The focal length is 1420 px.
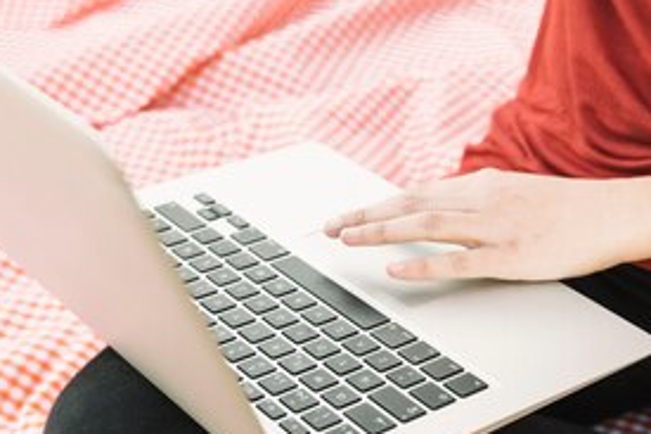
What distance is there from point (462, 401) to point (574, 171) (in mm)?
339

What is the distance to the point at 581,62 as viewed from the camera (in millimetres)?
1288

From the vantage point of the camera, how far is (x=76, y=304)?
1.14 m

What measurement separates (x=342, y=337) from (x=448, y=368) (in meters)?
0.10

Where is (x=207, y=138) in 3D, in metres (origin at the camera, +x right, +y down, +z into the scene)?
(-0.16, -0.10, 1.93)

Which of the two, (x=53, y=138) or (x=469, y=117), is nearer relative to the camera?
(x=53, y=138)

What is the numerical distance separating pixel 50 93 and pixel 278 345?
3.18 feet

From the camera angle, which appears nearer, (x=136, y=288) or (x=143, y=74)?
(x=136, y=288)

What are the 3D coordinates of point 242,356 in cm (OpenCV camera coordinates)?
(-6, 11, 110)

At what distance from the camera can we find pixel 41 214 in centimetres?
98

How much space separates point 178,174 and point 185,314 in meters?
1.06

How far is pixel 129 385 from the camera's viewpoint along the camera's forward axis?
45.5 inches

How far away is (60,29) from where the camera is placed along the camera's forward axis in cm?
218

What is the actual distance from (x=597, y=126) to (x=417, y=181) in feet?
1.74

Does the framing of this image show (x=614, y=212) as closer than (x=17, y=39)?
Yes

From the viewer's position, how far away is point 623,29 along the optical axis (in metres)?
1.27

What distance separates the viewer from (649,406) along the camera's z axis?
141cm

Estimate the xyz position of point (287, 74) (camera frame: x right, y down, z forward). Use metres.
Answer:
(-0.05, -0.21, 2.09)

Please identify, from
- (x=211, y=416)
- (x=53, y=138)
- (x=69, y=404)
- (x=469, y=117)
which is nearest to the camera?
(x=53, y=138)

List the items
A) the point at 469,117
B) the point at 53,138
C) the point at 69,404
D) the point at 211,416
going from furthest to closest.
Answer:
the point at 469,117 → the point at 69,404 → the point at 211,416 → the point at 53,138

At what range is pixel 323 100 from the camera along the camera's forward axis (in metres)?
1.98

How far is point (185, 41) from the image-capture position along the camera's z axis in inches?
82.1

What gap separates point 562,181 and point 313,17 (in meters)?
1.09
